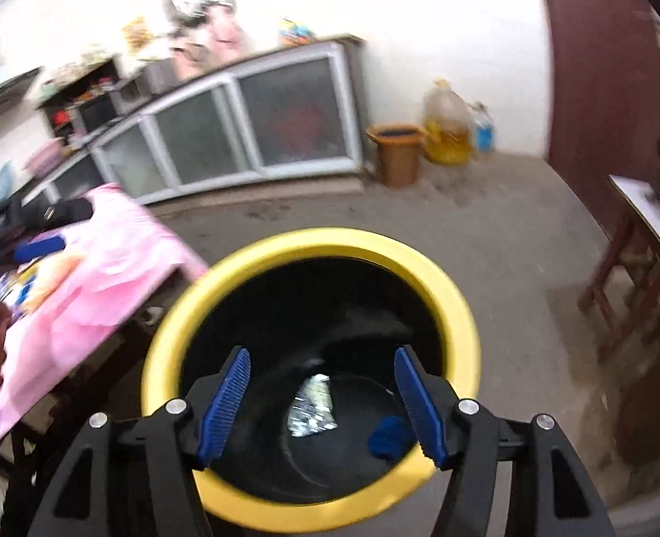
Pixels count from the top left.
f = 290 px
Please tell me the depth of the surface at (317, 128) as seen from the camera. Report lengths in cm. No need to be exact.
Answer:
116 centimetres.
Is the round yellow-rimmed black bin at pixel (457, 310) more distant from the camera than 37 centimetres?
Answer:
Nope.
Which lies at a shorter distance from the camera: the crumpled blue wrapper at pixel (388, 437) or the surface at (401, 107)?
Answer:
The crumpled blue wrapper at pixel (388, 437).
Which one is deeper in the image, the surface at (292, 323) or the surface at (202, 307)?
Answer:
The surface at (292, 323).
What is the distance between the camera and the surface at (155, 366) (cm)? No need to be exact.
Answer:
21 centimetres.
For this image, is the surface at (491, 370) less than 30 centimetres away from the camera?
Answer:
Nope.
Tell me the distance from the camera to the surface at (146, 243). Report lengths in cm. No need to be exact.
Answer:
27 centimetres.
